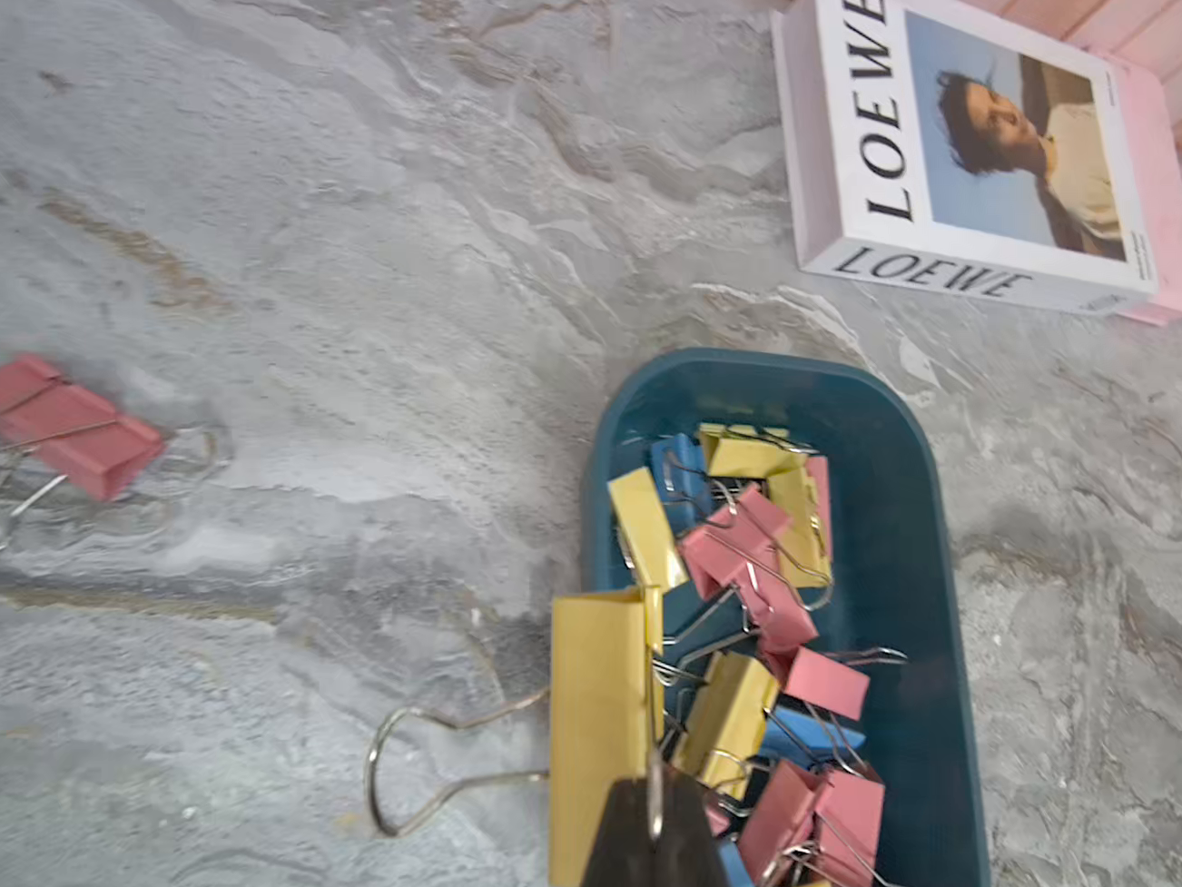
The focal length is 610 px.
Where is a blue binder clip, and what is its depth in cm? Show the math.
Location: (676, 456)
Edges: (671, 437), (695, 525)
Span in the image = √((695 − 671)² + (525 − 437)²) = 91 px
True span ≈ 4.1 cm
Distance from the camera = focal length × true span ÷ span in the image = 610 × 4.1 ÷ 91 = 27.5 cm
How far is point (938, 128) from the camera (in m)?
0.360
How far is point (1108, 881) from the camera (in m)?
0.354
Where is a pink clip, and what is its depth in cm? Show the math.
Location: (23, 399)
Edges: (34, 448), (75, 386)
Span in the image = √((75 − 34)² + (448 − 386)²) = 74 px
True span ≈ 2.6 cm
Distance from the camera = focal length × true span ÷ span in the image = 610 × 2.6 ÷ 74 = 21.4 cm
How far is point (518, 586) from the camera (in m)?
0.264
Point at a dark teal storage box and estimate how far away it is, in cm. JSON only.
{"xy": [894, 604], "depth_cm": 28.6}
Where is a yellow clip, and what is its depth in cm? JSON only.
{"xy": [604, 672], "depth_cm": 11.6}
